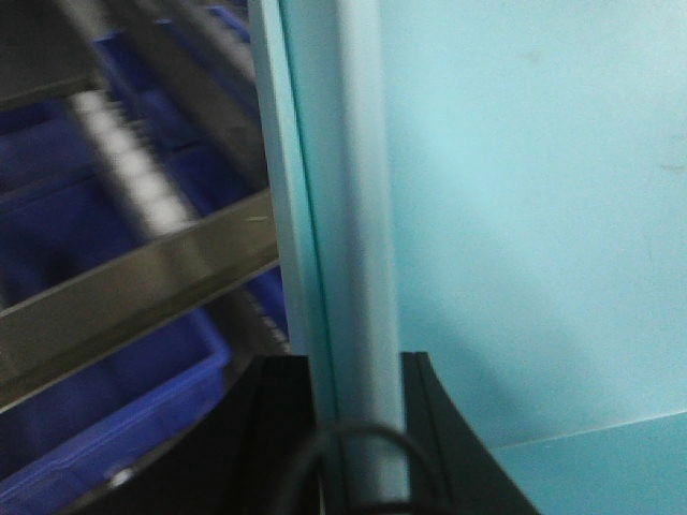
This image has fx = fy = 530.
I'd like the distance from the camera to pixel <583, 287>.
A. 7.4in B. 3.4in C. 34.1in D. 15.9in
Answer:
A.
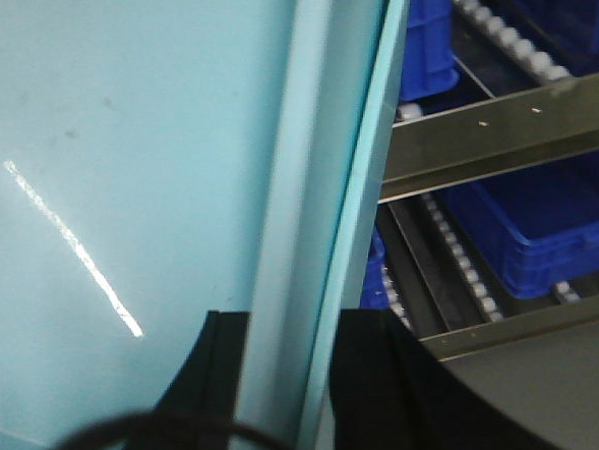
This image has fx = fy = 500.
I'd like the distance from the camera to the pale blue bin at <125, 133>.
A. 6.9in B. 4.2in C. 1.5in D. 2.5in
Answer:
A.
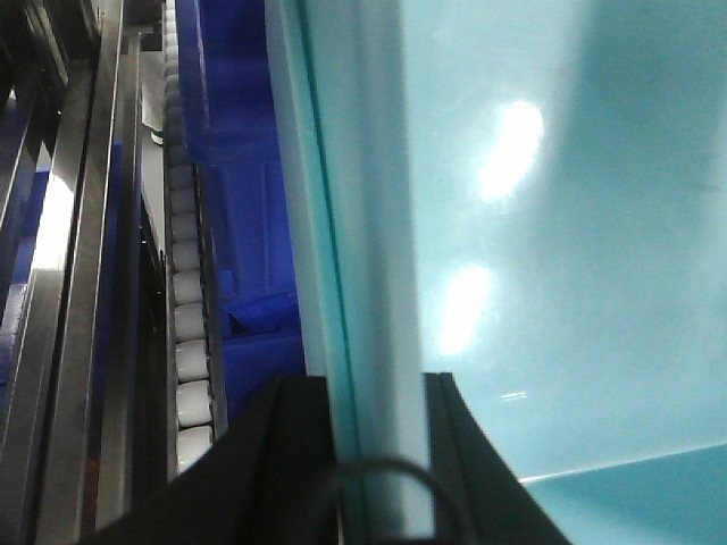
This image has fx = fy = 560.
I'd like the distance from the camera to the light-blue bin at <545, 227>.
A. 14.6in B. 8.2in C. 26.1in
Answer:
B.
